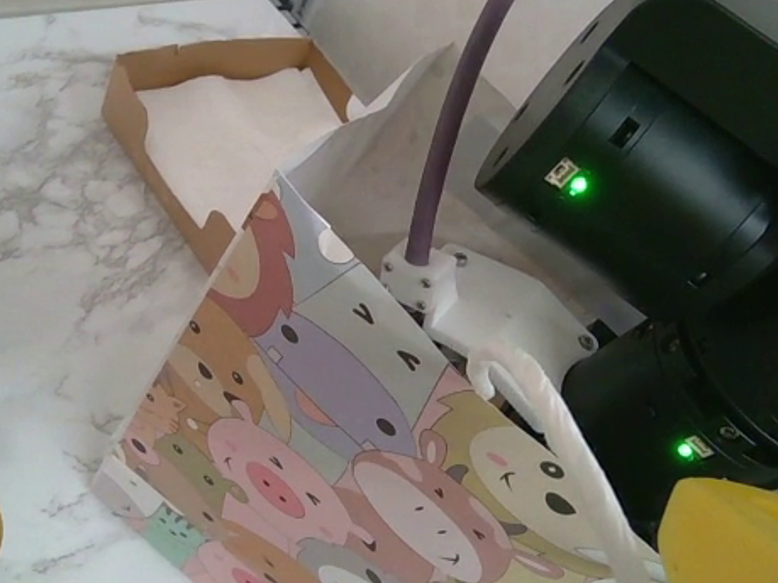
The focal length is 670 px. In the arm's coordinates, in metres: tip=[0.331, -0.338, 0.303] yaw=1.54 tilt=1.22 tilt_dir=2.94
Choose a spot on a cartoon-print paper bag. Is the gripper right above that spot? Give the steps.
Cartoon-print paper bag: at (311, 463)
Going straight down, the gripper lands: below the image
Offset right in the image ≈ 0.043 m
Offset up in the image ≈ 0.060 m
Image right, in the arm's axes = (cos(yaw), sin(yaw)) = (cos(1.54), sin(1.54)) = (0.031, 1.000)
Image up, in the arm's axes = (-sin(yaw), cos(yaw)) = (-1.000, 0.031)
Move = offset right × image right + offset up × image up = 0.043 × (0.031, 1.000) + 0.060 × (-1.000, 0.031) = (-0.059, 0.045) m
New position = tip + move = (0.331, -0.338) + (-0.059, 0.045) = (0.272, -0.293) m
Length of the move = √((-0.059)² + 0.045²) = 0.074 m
Lined up (within 0.02 m)? 0.074 ≥ 0.02, so no
